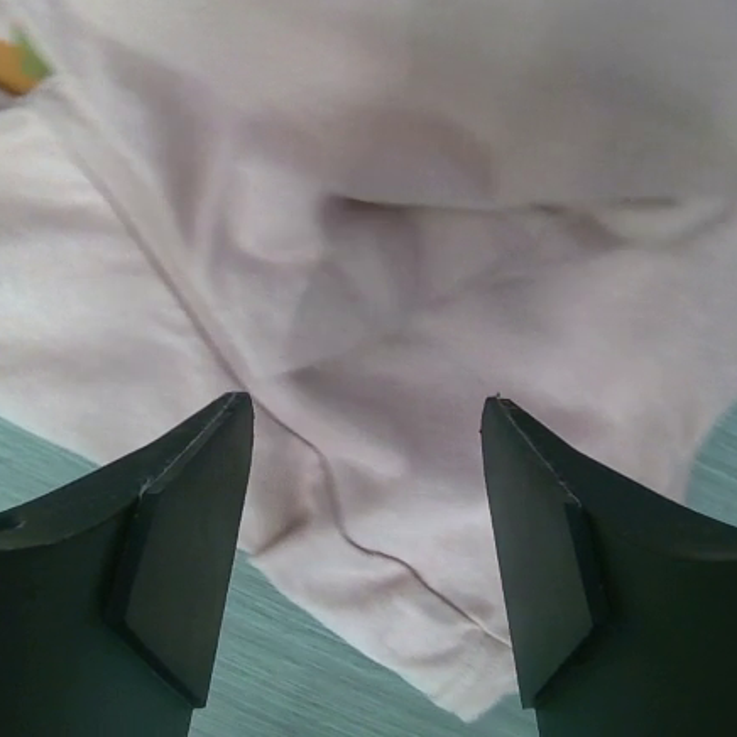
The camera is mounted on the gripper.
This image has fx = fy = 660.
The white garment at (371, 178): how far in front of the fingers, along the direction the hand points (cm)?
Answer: 5.4 cm
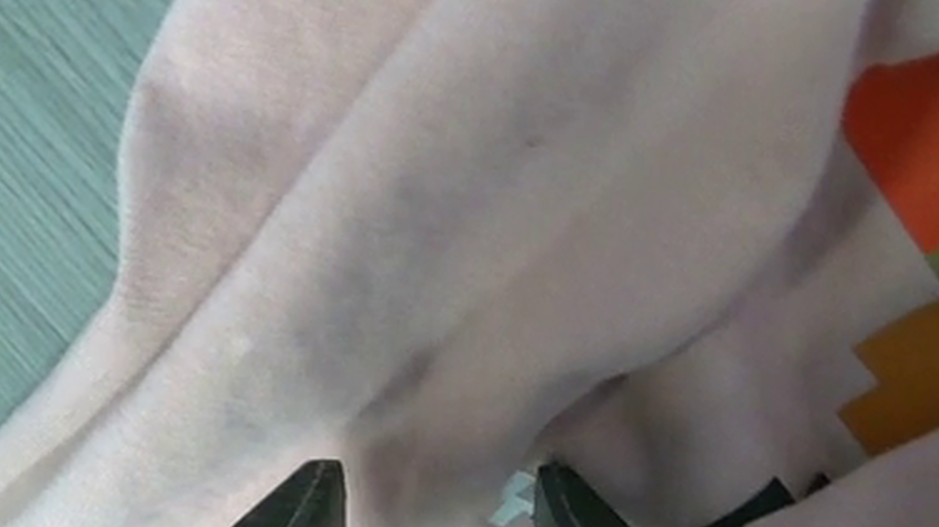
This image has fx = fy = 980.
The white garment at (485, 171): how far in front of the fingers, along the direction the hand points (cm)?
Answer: 0.8 cm
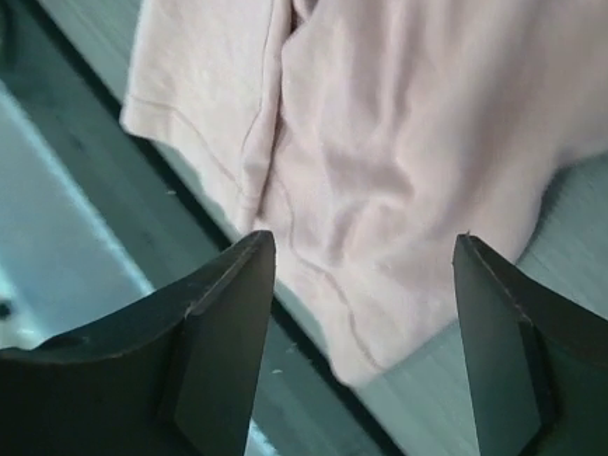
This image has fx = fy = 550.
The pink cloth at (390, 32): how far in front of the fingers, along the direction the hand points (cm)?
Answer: 7.6 cm
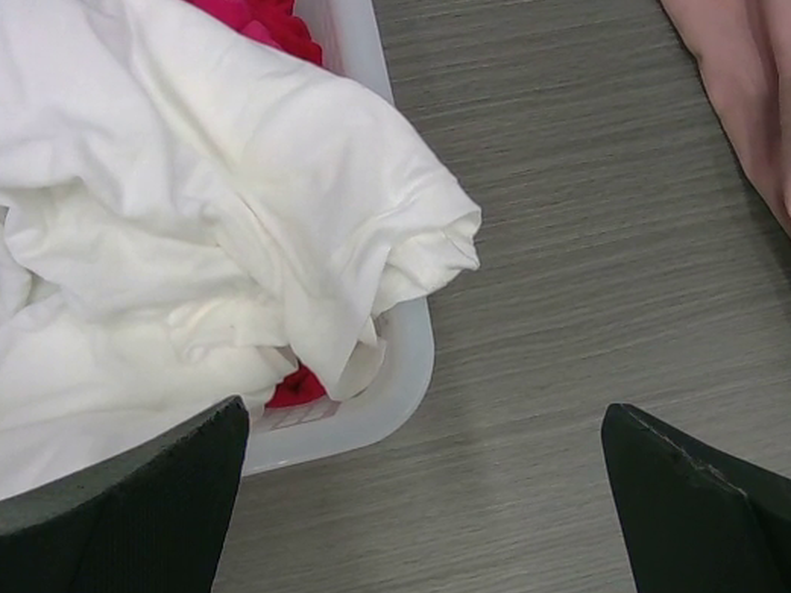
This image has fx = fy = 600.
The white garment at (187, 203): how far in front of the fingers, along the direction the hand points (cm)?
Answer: 8.6 cm
